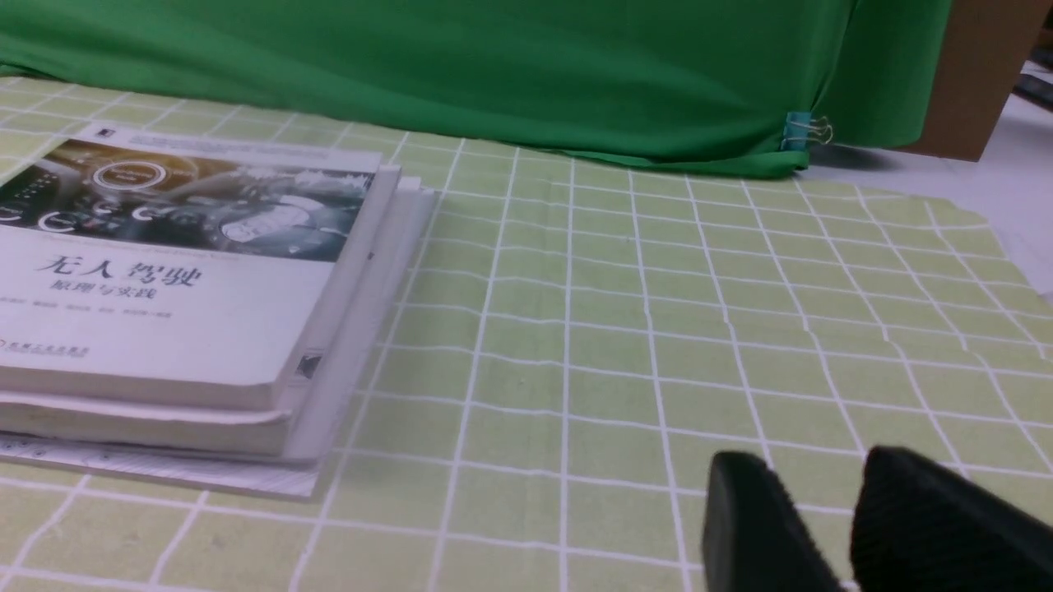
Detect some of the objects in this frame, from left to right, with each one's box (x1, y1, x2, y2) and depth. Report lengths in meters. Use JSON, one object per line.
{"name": "book", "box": [0, 124, 400, 412], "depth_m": 0.382}
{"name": "green cloth", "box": [0, 0, 900, 178], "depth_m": 0.600}
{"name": "book", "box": [0, 179, 434, 463], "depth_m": 0.370}
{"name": "book", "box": [0, 191, 434, 499], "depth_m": 0.302}
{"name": "green cloth", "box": [0, 79, 1053, 592], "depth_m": 0.380}
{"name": "blue binder clip", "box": [780, 112, 833, 151], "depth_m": 0.611}
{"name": "green cloth", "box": [815, 0, 951, 147], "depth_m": 0.619}
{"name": "brown cardboard box", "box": [899, 0, 1053, 161], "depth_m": 0.626}

